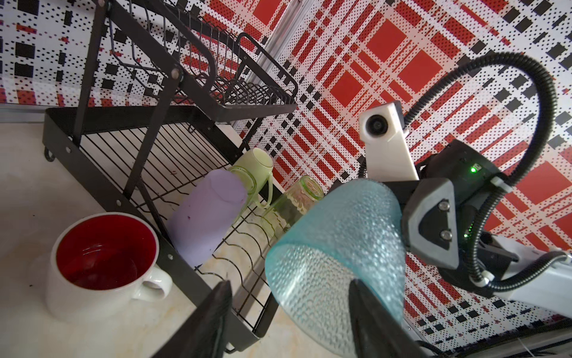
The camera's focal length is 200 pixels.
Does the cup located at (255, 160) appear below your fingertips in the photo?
No.

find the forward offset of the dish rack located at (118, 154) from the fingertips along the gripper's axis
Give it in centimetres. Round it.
Looks like 27 centimeters.

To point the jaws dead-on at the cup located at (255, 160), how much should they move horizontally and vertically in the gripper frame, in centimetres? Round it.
The in-plane displacement from the gripper axis to the cup located at (255, 160) amounts to 7 centimeters to the left and 7 centimeters down.

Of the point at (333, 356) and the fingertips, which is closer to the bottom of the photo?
The point at (333, 356) is nearer the bottom of the photo than the fingertips.

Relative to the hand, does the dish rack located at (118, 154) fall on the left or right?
Confirmed: left.

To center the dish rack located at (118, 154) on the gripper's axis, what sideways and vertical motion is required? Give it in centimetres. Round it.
It's 30 centimeters to the left and 4 centimeters down in the gripper's frame.

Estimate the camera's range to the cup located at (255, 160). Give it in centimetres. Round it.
That's 41 centimeters.

